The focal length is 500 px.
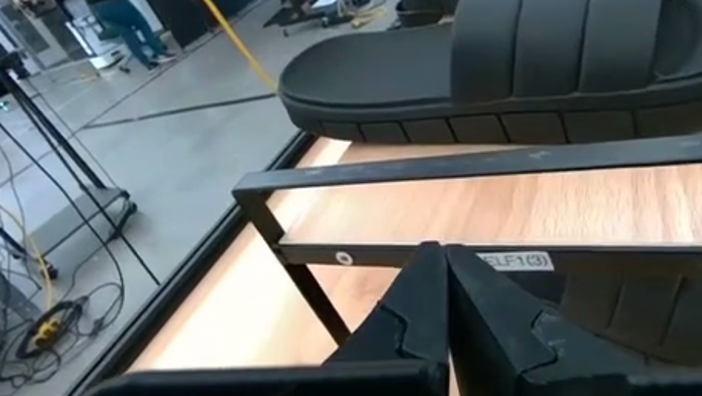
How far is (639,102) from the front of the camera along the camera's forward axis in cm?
16.8

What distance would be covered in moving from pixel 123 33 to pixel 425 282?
18.431ft

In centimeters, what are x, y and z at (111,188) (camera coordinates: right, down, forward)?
(-144.9, -6.1, 317.7)

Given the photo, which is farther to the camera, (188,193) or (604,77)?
(188,193)

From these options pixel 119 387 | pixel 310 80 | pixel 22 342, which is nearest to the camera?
pixel 119 387

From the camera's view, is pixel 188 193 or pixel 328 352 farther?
pixel 188 193

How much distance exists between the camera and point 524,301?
7.4cm

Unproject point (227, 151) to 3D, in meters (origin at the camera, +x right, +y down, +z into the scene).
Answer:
(-0.752, -0.287, 3.134)

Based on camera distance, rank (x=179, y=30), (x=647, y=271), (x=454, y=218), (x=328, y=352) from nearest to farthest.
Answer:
(x=647, y=271), (x=454, y=218), (x=328, y=352), (x=179, y=30)

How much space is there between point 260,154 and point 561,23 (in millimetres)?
2802

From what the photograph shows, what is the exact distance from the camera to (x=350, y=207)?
0.226m

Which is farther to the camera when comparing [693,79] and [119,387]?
[693,79]

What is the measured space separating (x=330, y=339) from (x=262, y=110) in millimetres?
3222

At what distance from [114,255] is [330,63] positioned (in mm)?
2921

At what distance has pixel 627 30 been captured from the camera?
0.161 m

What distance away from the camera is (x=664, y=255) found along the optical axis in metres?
0.142

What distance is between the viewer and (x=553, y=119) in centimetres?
18.8

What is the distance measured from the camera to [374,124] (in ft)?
0.781

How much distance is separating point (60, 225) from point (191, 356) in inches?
126.85

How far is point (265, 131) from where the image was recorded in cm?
315.1

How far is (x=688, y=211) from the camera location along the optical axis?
0.144m

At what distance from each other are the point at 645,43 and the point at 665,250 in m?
0.071

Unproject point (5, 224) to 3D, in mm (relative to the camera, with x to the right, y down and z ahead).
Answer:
(-2048, 150, 3163)
